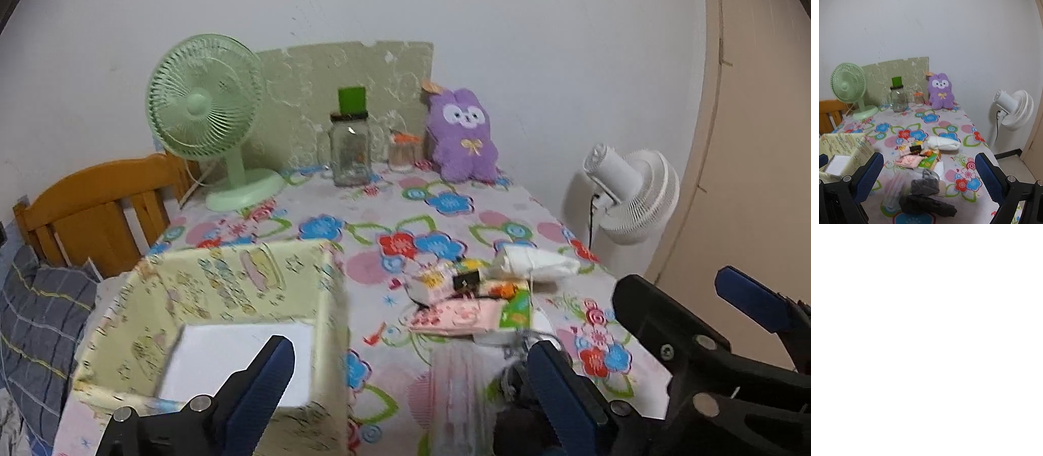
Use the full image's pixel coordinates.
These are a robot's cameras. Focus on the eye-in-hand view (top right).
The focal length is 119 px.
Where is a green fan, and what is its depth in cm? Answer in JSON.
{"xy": [851, 90], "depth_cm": 47.0}
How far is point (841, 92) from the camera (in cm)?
45.7
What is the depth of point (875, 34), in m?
0.525
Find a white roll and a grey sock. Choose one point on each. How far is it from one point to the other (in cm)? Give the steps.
White roll: at (943, 144), depth ≈ 30.1 cm
Grey sock: at (926, 184), depth ≈ 20.1 cm
Gap in the image plane ≈ 7.3 cm
Depth gap = 30.1 - 20.1 = 10.0 cm
Distance = √(gap in the image plane² + depth gap²) = √(7.3² + 10.0²) = 12.4 cm
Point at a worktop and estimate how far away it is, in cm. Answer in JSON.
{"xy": [945, 123], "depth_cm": 49.6}
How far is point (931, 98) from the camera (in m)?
0.632
